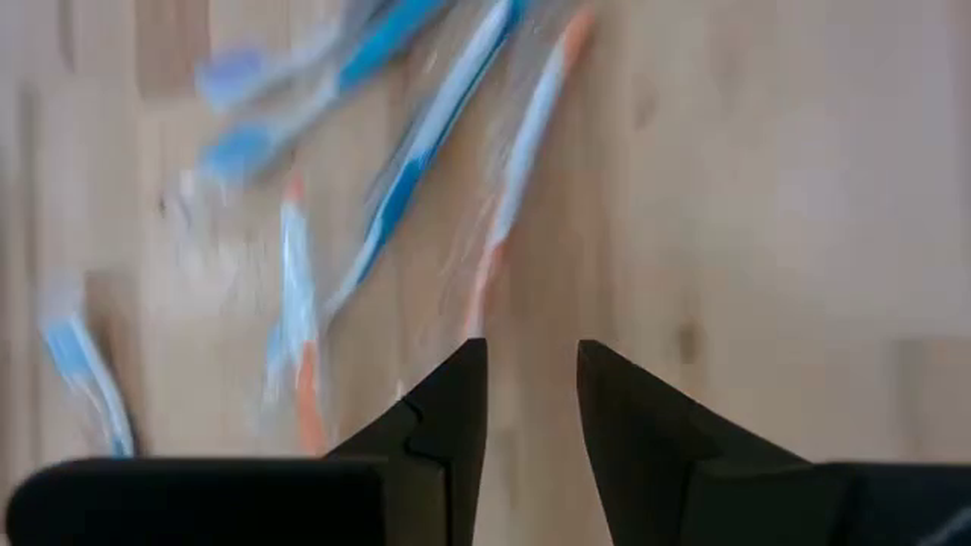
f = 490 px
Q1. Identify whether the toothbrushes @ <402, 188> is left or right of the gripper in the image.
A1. left

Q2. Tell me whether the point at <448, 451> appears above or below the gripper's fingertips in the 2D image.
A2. below

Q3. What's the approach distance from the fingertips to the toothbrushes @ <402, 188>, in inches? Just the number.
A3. 3.5

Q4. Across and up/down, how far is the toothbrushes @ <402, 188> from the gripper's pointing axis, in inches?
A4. left by 1.6, up by 0.8

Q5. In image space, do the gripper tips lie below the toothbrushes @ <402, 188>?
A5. yes

